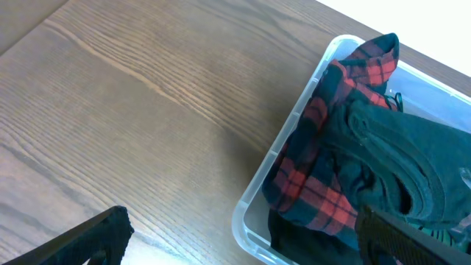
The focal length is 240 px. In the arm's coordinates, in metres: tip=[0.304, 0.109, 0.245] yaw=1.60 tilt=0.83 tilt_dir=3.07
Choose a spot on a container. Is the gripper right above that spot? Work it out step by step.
Container: pixel (432, 100)
Spot straight below the gripper: (215, 223)
Gap right in the picture ~ 0.259 m
Gap up in the picture ~ 0.144 m
Picture right, in the arm's axes = (cos(yaw), sin(yaw)) = (cos(1.60), sin(1.60)) = (-0.029, 1.000)
Picture up, in the arm's axes = (-sin(yaw), cos(yaw)) = (-1.000, -0.029)
Move = gap right * picture right + gap up * picture up = 0.259 * (-0.029, 1.000) + 0.144 * (-1.000, -0.029) = (-0.152, 0.255) m
Target = tip + move = (0.304, 0.109) + (-0.152, 0.255) = (0.152, 0.364) m
Length of the move = sqrt((-0.152)**2 + 0.255**2) = 0.297 m
Lined up (within 0.02 m)? 0.297 >= 0.02, so no
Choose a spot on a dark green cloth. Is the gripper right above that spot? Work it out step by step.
Dark green cloth: pixel (402, 154)
Spot straight below the gripper: (215, 223)
Gap right in the picture ~ 0.159 m
Gap up in the picture ~ 0.057 m
Picture right, in the arm's axes = (cos(yaw), sin(yaw)) = (cos(1.60), sin(1.60)) = (-0.029, 1.000)
Picture up, in the arm's axes = (-sin(yaw), cos(yaw)) = (-1.000, -0.029)
Move = gap right * picture right + gap up * picture up = 0.159 * (-0.029, 1.000) + 0.057 * (-1.000, -0.029) = (-0.062, 0.157) m
Target = tip + move = (0.304, 0.109) + (-0.062, 0.157) = (0.242, 0.266) m
Length of the move = sqrt((-0.062)**2 + 0.157**2) = 0.169 m
Lined up (within 0.02 m)? 0.169 >= 0.02, so no
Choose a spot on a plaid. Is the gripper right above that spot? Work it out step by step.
Plaid: pixel (303, 194)
Spot straight below the gripper: (215, 223)
Gap right in the picture ~ 0.083 m
Gap up in the picture ~ 0.027 m
Picture right, in the arm's axes = (cos(yaw), sin(yaw)) = (cos(1.60), sin(1.60)) = (-0.029, 1.000)
Picture up, in the arm's axes = (-sin(yaw), cos(yaw)) = (-1.000, -0.029)
Move = gap right * picture right + gap up * picture up = 0.083 * (-0.029, 1.000) + 0.027 * (-1.000, -0.029) = (-0.029, 0.082) m
Target = tip + move = (0.304, 0.109) + (-0.029, 0.082) = (0.275, 0.191) m
Length of the move = sqrt((-0.029)**2 + 0.082**2) = 0.087 m
Lined up (within 0.02 m)? 0.087 >= 0.02, so no
